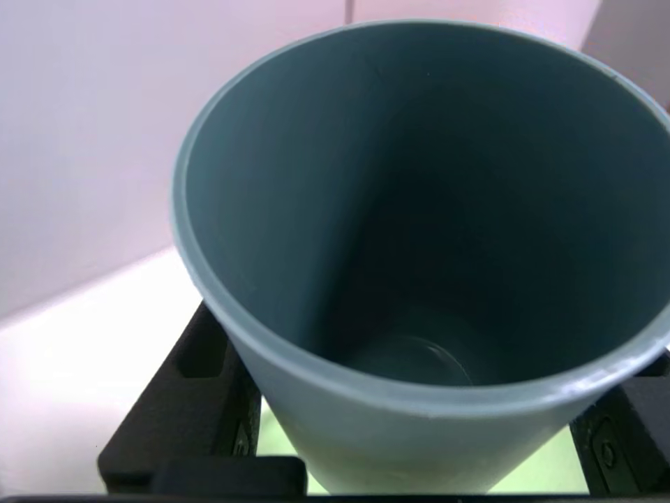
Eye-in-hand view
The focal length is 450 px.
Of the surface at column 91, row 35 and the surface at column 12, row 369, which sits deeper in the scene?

the surface at column 12, row 369

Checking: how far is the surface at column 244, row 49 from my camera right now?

0.308 meters

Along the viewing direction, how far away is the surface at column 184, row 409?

0.083 meters

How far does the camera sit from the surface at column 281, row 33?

0.316 meters

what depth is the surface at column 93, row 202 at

0.310 meters

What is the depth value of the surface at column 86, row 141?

0.283 meters

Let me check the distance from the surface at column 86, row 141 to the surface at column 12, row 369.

0.161 meters

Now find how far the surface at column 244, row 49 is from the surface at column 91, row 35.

0.094 meters

